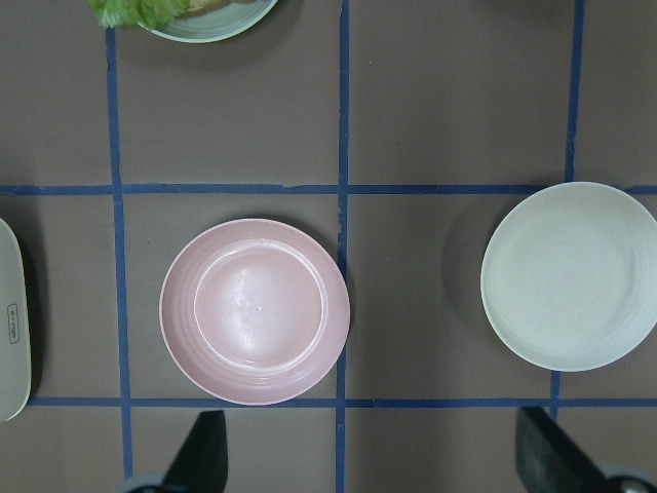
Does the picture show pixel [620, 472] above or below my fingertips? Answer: In the picture, pixel [620, 472] is below the fingertips.
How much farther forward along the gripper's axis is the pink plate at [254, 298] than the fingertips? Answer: 0.366 metres from the fingertips.
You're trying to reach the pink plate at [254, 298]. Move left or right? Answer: Left, no doubt.
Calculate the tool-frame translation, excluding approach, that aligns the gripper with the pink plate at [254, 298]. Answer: It's 0.101 metres to the left and 0.040 metres down.
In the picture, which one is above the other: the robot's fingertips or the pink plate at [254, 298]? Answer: In the picture, the pink plate at [254, 298] is above the robot's fingertips.
